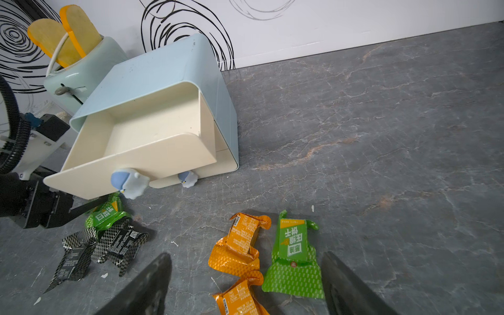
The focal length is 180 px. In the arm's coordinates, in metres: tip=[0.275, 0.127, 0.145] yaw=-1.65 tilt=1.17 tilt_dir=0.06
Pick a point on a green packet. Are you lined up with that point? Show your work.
Green packet: at (293, 277)
Where the gripper would land if lowered straight down: (284, 283)
Offset right in the image ≈ 0.010 m
Offset up in the image ≈ 0.005 m
Image right, in the arm's axes = (cos(yaw), sin(yaw)) = (cos(-1.65), sin(-1.65)) = (-0.079, -0.997)
Image up, in the arm's axes = (-sin(yaw), cos(yaw)) = (0.997, -0.079)
Move = offset right × image right + offset up × image up = 0.010 × (-0.079, -0.997) + 0.005 × (0.997, -0.079) = (0.004, -0.010) m
Target = tip + move = (0.275, 0.127) + (0.004, -0.010) = (0.279, 0.117) m
Length of the move = √(0.004² + (-0.010)²) = 0.011 m
Lined up (within 0.02 m)? 0.011 < 0.02, so yes
